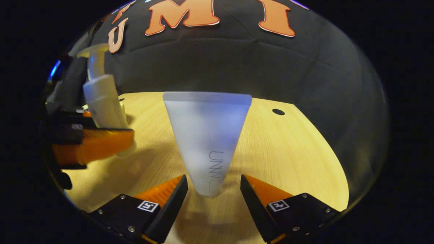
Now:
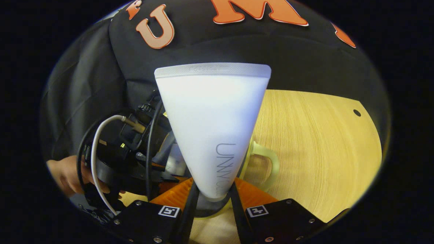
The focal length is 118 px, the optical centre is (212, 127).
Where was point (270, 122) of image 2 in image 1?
[153, 113]
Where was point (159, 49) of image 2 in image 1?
[112, 53]
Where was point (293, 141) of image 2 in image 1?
[157, 128]
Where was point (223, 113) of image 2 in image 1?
moved
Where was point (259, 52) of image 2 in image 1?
[168, 56]
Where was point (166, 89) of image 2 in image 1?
moved
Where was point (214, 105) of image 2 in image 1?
moved
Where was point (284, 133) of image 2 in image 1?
[155, 121]
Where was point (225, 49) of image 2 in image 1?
[146, 55]
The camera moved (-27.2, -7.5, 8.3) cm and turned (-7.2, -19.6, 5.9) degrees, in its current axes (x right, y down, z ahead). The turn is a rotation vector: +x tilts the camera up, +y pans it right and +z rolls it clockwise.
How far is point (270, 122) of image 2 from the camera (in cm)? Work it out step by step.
Same point in image 1: (153, 113)
Lens distortion: too large to triangulate
Depth ~ 35.4 cm
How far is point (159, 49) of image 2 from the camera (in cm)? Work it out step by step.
Same point in image 1: (112, 53)
Lens distortion: too large to triangulate
Depth ~ 41.4 cm
